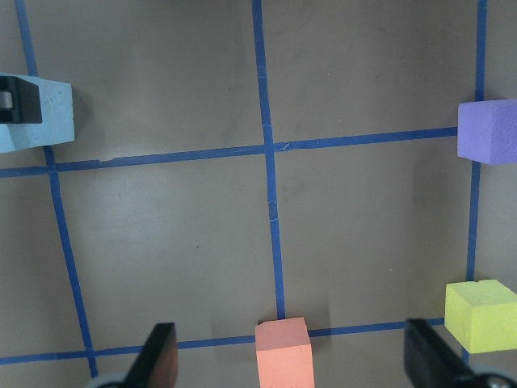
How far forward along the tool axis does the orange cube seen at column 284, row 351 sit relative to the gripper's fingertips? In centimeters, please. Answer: 23.8
